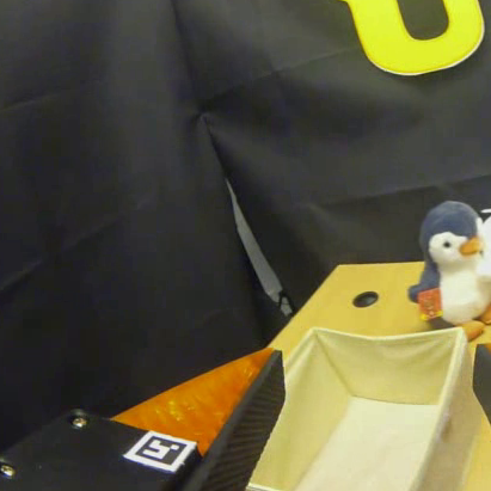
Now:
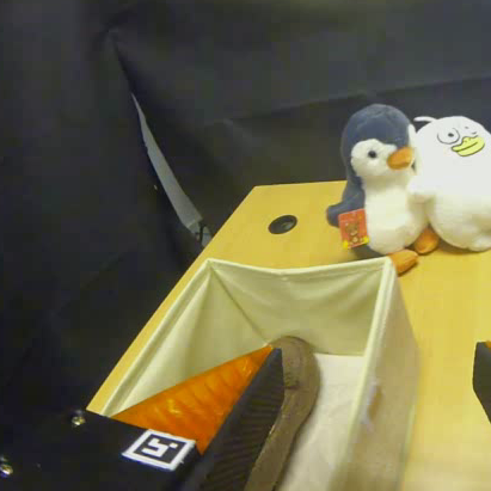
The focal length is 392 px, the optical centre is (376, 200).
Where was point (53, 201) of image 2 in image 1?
[149, 266]
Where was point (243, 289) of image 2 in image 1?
[342, 352]
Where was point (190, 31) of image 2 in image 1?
[278, 121]
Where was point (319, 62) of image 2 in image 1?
[397, 153]
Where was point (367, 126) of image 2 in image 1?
[442, 221]
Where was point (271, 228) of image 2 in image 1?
[355, 302]
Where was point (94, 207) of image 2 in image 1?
[189, 274]
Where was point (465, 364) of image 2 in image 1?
out of view
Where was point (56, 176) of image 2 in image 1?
[154, 244]
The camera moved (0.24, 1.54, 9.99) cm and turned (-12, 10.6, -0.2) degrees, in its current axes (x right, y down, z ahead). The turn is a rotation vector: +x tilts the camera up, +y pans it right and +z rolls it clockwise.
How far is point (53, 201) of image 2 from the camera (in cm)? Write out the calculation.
In image 1: (149, 266)
Lens distortion: too large to triangulate
Depth ≈ 64.2 cm
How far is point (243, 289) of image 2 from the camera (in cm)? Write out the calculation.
In image 1: (342, 352)
Lens distortion: too large to triangulate
Depth ≈ 35.4 cm
